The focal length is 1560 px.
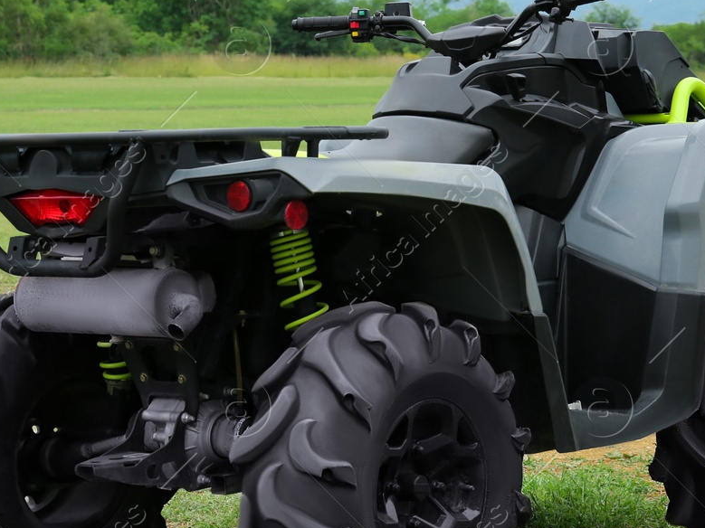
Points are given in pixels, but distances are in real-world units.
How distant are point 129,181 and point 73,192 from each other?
0.77 feet

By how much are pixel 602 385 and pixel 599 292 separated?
33 centimetres

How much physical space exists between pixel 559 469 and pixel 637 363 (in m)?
1.80

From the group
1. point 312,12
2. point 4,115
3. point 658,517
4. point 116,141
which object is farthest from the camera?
point 4,115

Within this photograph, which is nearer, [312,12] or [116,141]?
[116,141]

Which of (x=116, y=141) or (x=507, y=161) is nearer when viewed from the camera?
(x=116, y=141)

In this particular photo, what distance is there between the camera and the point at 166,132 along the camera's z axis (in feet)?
13.5

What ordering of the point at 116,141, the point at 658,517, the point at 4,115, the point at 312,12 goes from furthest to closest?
the point at 4,115 → the point at 312,12 → the point at 658,517 → the point at 116,141

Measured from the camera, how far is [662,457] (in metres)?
5.43

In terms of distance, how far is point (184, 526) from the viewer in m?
6.22

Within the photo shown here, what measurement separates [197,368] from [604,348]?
155cm

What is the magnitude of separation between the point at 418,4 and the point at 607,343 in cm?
2547

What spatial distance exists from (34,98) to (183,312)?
1470 inches

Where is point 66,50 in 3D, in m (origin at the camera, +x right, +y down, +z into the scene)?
(-4.33, -3.24, 23.75)

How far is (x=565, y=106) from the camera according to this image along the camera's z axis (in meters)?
5.32

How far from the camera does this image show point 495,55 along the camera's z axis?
5366 mm

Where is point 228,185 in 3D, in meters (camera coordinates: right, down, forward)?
(-0.32, -0.21, 4.10)

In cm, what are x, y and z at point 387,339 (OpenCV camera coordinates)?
(10, 21, 424)

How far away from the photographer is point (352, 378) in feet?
13.7

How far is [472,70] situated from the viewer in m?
5.10

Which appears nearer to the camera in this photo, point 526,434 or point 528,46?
point 526,434

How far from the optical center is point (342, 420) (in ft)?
13.6

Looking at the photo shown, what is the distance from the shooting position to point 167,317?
4.32 meters
